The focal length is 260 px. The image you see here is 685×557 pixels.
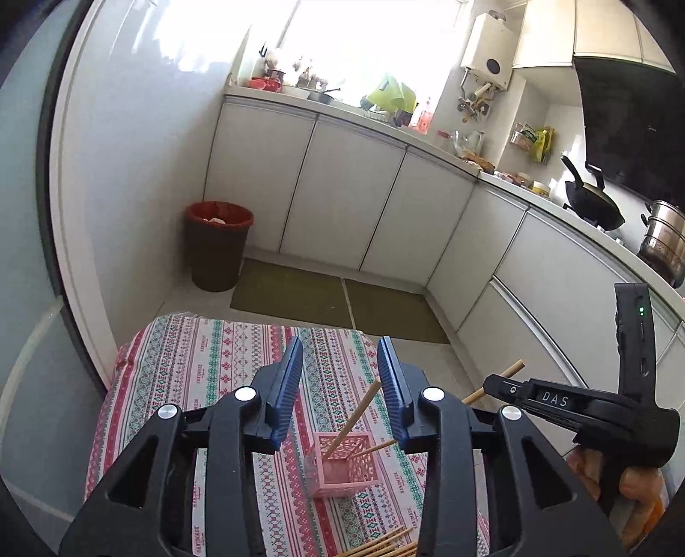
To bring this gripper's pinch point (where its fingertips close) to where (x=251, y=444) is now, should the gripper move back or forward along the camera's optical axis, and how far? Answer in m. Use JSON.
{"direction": "back", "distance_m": 0.067}

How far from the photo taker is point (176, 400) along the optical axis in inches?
13.03

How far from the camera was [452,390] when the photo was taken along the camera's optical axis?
909mm

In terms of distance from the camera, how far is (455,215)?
120.4 centimetres

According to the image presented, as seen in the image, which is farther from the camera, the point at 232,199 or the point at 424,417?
the point at 232,199

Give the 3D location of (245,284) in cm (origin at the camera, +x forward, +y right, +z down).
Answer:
(106.9, -41.3, 2.0)

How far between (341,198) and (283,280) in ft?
1.48

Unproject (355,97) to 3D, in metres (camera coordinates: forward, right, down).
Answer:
(1.348, 0.080, -1.124)

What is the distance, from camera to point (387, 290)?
1.41m

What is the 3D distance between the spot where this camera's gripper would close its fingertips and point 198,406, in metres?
0.35

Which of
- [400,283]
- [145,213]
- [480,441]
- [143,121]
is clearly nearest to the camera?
[480,441]

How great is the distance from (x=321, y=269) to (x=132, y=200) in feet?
3.11

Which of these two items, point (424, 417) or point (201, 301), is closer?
point (424, 417)

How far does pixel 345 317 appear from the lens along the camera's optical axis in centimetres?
110.9

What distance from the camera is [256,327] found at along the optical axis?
20.59 inches

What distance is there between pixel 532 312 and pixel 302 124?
1.10 m

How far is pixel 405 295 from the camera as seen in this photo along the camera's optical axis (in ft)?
4.66

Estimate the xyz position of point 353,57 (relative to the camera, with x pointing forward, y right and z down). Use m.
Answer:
(1.207, 0.070, -1.378)

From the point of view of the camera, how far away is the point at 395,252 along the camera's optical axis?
1.29 metres

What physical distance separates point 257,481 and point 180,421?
1.083 ft

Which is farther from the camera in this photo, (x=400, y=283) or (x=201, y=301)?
(x=400, y=283)

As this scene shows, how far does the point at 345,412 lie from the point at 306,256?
90.4cm

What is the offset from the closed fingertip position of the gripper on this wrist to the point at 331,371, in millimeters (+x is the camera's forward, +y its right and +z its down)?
(371, -22, 146)

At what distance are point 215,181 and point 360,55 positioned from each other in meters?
1.20

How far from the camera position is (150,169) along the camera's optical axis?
0.50 m

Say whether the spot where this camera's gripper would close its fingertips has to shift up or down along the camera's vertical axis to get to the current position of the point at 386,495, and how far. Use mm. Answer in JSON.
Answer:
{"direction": "down", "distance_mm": 300}

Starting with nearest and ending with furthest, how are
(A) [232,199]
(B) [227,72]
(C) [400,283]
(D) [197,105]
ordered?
(D) [197,105] < (B) [227,72] < (A) [232,199] < (C) [400,283]
